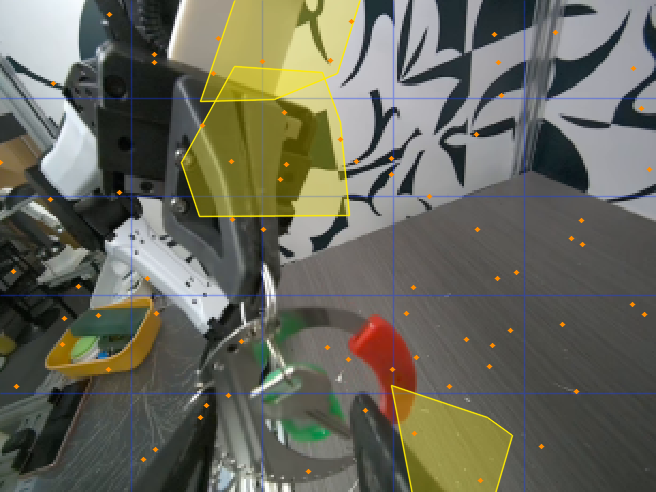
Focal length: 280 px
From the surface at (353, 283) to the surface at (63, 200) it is 51.7 cm.
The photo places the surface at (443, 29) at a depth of 61.0 cm.
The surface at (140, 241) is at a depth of 37.7 cm.
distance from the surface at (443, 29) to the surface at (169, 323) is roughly 85.5 cm
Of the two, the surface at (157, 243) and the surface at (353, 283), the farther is the surface at (353, 283).
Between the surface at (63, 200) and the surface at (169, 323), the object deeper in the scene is the surface at (169, 323).
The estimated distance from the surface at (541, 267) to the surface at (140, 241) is 67.7 cm.
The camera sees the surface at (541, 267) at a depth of 55.3 cm.
